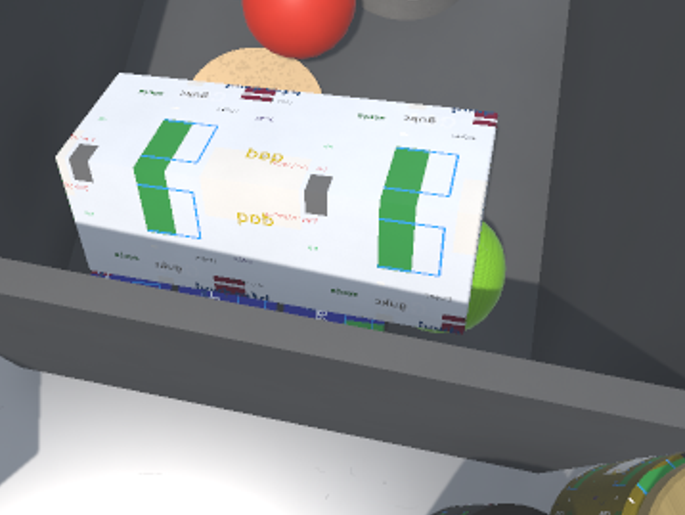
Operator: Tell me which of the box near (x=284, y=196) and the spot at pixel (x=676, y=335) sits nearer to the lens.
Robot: The spot at pixel (x=676, y=335).
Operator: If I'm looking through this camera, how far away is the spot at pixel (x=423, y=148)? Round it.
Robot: 14 inches.
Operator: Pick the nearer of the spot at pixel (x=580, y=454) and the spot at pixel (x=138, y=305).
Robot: The spot at pixel (x=138, y=305).
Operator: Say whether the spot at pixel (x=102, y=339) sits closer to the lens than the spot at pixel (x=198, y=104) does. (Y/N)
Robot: Y.
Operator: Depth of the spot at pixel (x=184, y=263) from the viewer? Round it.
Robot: 15 inches.
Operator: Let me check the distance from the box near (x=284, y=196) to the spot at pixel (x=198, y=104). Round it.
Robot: 3 inches.
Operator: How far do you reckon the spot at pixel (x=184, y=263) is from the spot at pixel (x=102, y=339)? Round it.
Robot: 3 inches.
